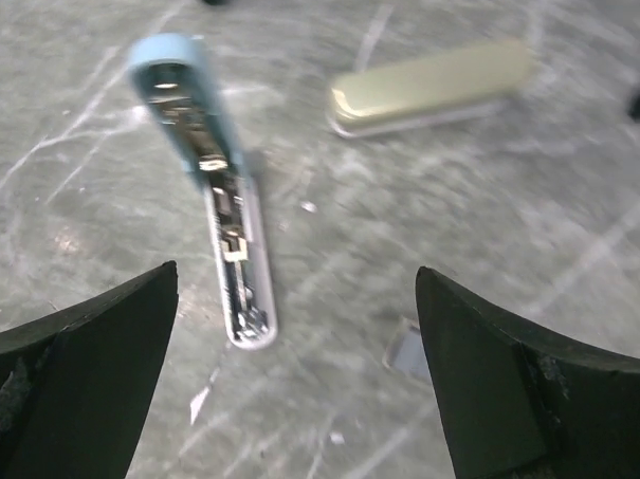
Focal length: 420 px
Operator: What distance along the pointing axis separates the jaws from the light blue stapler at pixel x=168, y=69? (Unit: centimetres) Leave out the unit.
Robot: 5.6
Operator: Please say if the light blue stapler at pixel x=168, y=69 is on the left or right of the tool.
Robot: left
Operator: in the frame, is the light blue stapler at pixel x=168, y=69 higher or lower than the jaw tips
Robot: higher
